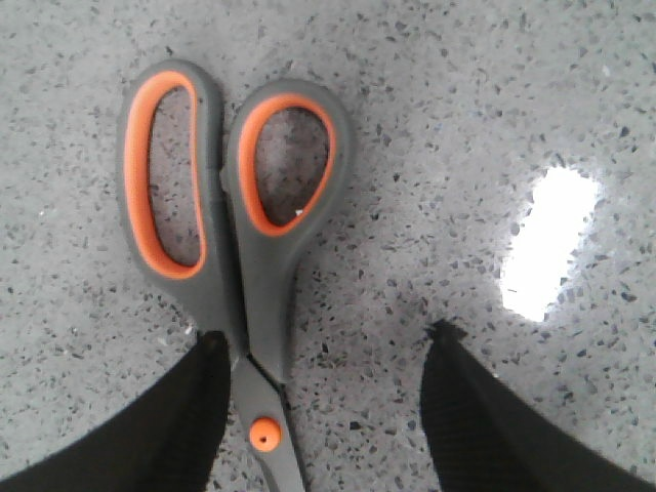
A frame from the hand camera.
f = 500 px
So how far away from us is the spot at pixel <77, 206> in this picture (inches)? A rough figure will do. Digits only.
7
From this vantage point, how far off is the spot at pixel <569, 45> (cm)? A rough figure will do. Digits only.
15
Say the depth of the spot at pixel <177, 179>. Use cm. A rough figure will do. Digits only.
17
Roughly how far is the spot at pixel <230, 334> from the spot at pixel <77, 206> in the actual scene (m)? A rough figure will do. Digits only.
0.07
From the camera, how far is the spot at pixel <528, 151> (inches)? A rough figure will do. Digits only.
6
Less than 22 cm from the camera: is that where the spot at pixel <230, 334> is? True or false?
true
